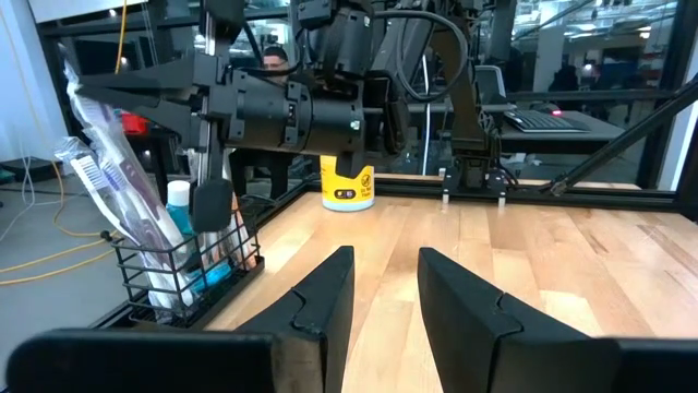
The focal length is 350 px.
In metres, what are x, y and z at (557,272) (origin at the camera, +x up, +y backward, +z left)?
(-0.094, -0.455, -0.267)

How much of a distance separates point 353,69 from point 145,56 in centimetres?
424.3

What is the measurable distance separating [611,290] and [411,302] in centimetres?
23.8

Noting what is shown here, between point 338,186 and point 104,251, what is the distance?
8.141 feet

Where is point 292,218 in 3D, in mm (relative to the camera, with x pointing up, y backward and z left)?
(-35, -663, 111)

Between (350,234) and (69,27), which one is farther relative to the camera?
(69,27)

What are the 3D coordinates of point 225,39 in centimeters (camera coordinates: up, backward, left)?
(12.4, -27.1, 9.8)

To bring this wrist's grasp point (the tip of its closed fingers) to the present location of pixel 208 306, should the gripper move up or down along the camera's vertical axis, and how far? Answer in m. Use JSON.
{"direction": "down", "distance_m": 0.099}

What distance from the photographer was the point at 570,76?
325.7 centimetres

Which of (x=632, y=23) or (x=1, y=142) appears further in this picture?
(x=1, y=142)

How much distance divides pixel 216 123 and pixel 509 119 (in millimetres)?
1149

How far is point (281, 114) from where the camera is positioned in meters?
0.264

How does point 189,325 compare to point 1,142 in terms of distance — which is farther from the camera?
point 1,142

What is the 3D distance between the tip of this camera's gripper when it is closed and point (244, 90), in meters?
0.195

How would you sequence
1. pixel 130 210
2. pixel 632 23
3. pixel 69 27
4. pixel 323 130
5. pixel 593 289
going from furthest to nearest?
pixel 69 27, pixel 632 23, pixel 593 289, pixel 130 210, pixel 323 130

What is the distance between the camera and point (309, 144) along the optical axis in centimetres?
28.4

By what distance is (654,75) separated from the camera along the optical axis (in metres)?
3.057

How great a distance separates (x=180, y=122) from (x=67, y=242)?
308.0cm

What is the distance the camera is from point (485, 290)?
2.97 inches

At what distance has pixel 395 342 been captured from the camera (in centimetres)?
34.8

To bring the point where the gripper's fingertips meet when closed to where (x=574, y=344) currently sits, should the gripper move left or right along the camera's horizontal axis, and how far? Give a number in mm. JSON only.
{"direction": "right", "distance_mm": 16}

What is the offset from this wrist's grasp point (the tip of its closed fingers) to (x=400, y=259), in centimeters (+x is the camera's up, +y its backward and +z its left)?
(-6.5, -39.5, -5.9)

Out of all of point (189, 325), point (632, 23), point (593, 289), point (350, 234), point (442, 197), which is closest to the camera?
point (189, 325)

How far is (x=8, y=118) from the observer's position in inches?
152.76

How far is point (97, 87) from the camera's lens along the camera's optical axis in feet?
0.764

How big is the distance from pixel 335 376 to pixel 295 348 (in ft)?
0.122

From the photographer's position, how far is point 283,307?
6.7 centimetres
